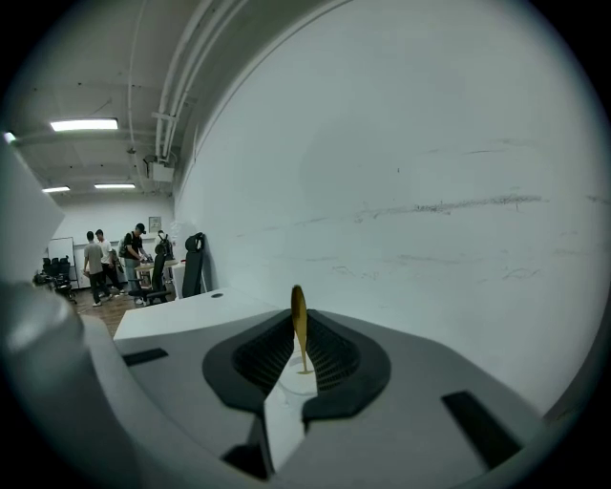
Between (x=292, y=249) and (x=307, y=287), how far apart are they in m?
0.131

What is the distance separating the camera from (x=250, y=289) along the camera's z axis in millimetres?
682

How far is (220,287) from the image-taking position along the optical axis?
40.05 inches

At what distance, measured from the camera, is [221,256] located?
0.902 m

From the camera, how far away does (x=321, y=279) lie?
0.404 metres

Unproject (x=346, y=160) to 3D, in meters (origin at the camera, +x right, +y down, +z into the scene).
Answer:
(0.104, -0.200, 0.323)

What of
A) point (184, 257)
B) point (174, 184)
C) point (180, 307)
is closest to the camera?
point (180, 307)

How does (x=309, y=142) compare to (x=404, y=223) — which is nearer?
(x=404, y=223)

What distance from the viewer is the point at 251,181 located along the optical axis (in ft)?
1.951

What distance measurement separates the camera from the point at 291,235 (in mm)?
463

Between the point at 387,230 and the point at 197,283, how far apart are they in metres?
1.299

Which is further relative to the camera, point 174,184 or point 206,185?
point 174,184

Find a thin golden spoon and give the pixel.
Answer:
[299, 329]

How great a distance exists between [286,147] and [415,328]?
63.5 centimetres

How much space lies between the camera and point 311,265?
16.62 inches

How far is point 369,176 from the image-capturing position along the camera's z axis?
0.293m

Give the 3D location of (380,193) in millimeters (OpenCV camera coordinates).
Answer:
(165, -105, 284)

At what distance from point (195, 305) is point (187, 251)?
1006 mm
